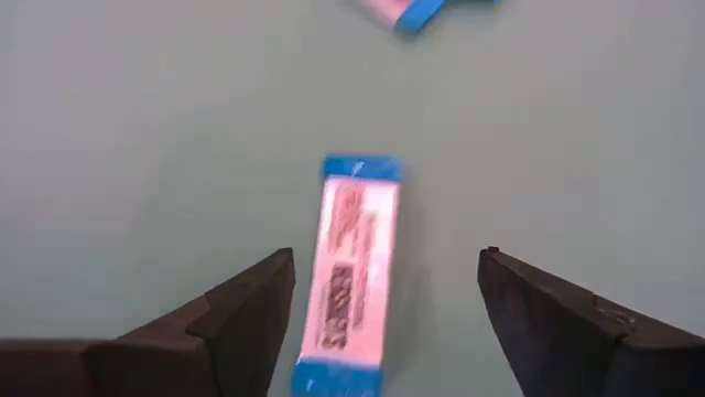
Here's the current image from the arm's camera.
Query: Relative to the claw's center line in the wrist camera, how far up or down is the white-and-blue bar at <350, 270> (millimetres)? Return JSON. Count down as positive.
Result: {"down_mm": 18}
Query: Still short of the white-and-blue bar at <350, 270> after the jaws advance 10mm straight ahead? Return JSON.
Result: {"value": true}
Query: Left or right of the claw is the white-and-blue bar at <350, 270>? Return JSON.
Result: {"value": "left"}
